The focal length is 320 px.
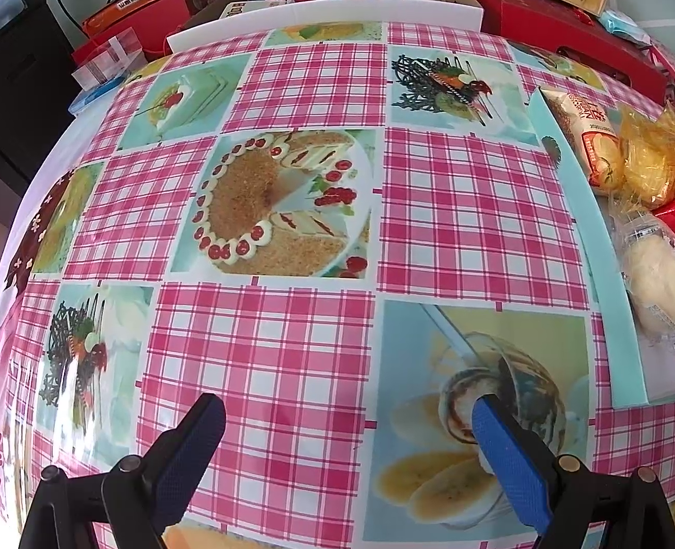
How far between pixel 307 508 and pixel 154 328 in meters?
0.126

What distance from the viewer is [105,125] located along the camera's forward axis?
0.253 m

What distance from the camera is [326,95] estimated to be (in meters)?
0.223

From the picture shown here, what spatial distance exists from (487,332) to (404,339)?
4.2cm

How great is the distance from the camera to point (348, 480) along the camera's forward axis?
4.59 inches

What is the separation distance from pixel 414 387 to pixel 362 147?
0.486 feet

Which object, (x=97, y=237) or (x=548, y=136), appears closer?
(x=548, y=136)

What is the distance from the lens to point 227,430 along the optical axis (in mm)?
131

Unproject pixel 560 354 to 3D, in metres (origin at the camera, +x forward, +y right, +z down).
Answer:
(0.128, 0.113, 0.037)

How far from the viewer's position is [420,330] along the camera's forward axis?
0.142 metres

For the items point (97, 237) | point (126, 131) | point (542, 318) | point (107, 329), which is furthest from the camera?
point (126, 131)

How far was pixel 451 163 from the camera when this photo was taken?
185 mm

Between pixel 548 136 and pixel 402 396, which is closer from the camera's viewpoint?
pixel 402 396

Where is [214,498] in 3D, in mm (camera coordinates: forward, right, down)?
(117, -62, 106)

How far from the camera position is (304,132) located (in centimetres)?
20.7

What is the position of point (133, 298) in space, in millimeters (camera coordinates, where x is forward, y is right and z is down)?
(168, -127, 12)

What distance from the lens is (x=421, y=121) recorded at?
0.204 m

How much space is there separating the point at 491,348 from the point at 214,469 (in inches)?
5.74

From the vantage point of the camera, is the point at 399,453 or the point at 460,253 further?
the point at 460,253

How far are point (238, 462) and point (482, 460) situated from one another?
0.371 ft

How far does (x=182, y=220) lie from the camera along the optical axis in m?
0.186

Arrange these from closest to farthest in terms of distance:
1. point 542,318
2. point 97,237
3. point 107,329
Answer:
point 542,318
point 107,329
point 97,237

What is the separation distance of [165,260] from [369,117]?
0.549 feet
